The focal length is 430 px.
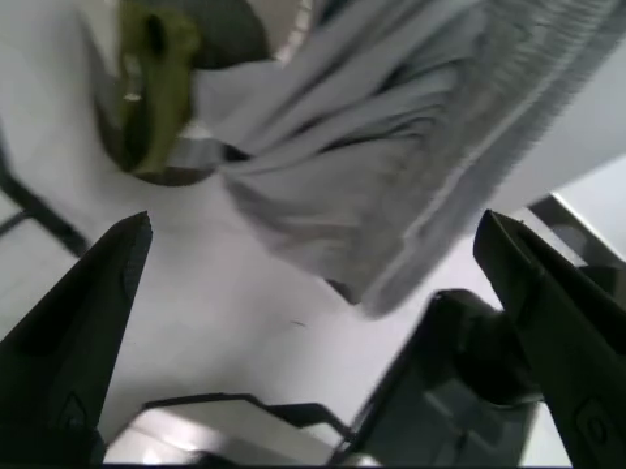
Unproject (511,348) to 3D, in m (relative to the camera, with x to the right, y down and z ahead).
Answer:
(0.174, 0.100, 0.383)

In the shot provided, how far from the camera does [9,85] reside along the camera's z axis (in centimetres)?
86.9

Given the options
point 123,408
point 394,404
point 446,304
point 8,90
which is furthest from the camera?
point 8,90

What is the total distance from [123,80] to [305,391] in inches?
27.33

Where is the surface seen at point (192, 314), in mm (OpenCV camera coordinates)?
(-249, 166, 856)

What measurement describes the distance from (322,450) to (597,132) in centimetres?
56.6

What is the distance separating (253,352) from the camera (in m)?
0.884

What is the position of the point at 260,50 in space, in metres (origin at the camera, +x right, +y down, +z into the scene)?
(-0.106, -0.371, 0.841)

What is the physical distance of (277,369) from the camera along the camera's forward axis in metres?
0.891

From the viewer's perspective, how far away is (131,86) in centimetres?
50.9

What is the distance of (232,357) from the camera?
0.860 metres

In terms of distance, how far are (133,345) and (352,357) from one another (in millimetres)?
481

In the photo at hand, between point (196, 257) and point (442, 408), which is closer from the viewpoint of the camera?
point (442, 408)

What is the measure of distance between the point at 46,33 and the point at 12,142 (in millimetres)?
320

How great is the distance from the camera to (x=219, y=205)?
3.214 feet

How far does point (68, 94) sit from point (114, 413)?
2.303 ft

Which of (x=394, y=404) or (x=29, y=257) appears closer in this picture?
(x=394, y=404)

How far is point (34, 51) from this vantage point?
3.034 ft

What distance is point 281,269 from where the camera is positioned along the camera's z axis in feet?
3.230

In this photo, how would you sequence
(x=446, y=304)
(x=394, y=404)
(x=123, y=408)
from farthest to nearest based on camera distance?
(x=123, y=408) > (x=446, y=304) > (x=394, y=404)

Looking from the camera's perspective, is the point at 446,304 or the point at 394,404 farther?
the point at 446,304

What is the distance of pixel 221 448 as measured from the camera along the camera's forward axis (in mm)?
557

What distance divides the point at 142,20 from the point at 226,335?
2.011 feet
